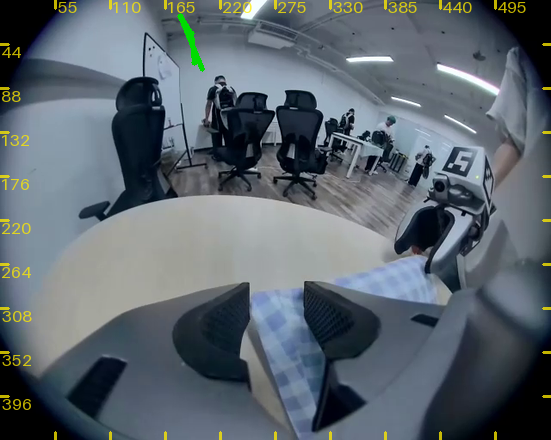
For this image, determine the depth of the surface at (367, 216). About 1.54 meters.
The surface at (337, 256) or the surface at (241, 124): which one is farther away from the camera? The surface at (241, 124).
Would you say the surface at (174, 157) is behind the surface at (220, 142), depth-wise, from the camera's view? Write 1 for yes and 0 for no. 1
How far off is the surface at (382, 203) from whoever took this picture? About 1.88 meters.
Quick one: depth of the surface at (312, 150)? About 1.24 meters.
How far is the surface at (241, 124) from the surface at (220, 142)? About 0.44 meters.
